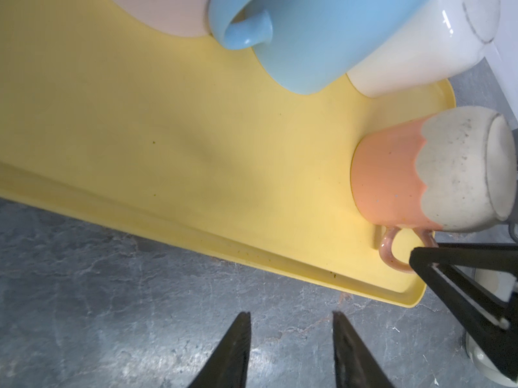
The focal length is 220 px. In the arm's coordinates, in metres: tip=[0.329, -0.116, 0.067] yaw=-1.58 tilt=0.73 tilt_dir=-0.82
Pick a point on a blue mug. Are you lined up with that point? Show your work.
Blue mug: pixel (319, 44)
Where the gripper would land if lowered straight down: (239, 280)
Gap right in the picture ≈ 0.031 m
Gap up in the picture ≈ 0.133 m
Picture right, in the arm's axes = (cos(yaw), sin(yaw)) = (cos(-1.58), sin(-1.58)) = (-0.009, -1.000)
Picture up, in the arm's axes = (-sin(yaw), cos(yaw)) = (1.000, -0.009)
Move = gap right × picture right + gap up × picture up = 0.031 × (-0.009, -1.000) + 0.133 × (1.000, -0.009) = (0.133, -0.032) m
Target = tip + move = (0.329, -0.116) + (0.133, -0.032) = (0.462, -0.148) m
Distance to move = √(0.133² + (-0.032)²) = 0.137 m
Lined up (within 0.02 m)? 0.137 ≥ 0.02, so no
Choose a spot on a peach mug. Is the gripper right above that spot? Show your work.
Peach mug: pixel (403, 175)
Where the gripper would land if lowered straight down: (239, 280)
Gap right in the picture ≈ 0.107 m
Gap up in the picture ≈ 0.067 m
Picture right, in the arm's axes = (cos(yaw), sin(yaw)) = (cos(-1.58), sin(-1.58)) = (-0.009, -1.000)
Picture up, in the arm's axes = (-sin(yaw), cos(yaw)) = (1.000, -0.009)
Move = gap right × picture right + gap up × picture up = 0.107 × (-0.009, -1.000) + 0.067 × (1.000, -0.009) = (0.066, -0.108) m
Target = tip + move = (0.329, -0.116) + (0.066, -0.108) = (0.395, -0.224) m
Distance to move = √(0.066² + (-0.108)²) = 0.127 m
Lined up (within 0.02 m)? 0.127 ≥ 0.02, so no
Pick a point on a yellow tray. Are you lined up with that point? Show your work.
Yellow tray: pixel (152, 134)
Where the gripper would land if lowered straight down: (239, 280)
Gap right in the picture ≈ -0.050 m
Gap up in the picture ≈ 0.085 m
Picture right, in the arm's axes = (cos(yaw), sin(yaw)) = (cos(-1.58), sin(-1.58)) = (-0.009, -1.000)
Picture up, in the arm's axes = (-sin(yaw), cos(yaw)) = (1.000, -0.009)
Move = gap right × picture right + gap up × picture up = -0.050 × (-0.009, -1.000) + 0.085 × (1.000, -0.009) = (0.085, 0.049) m
Target = tip + move = (0.329, -0.116) + (0.085, 0.049) = (0.414, -0.067) m
Distance to move = √(0.085² + 0.049²) = 0.098 m
Lined up (within 0.02 m)? 0.098 ≥ 0.02, so no
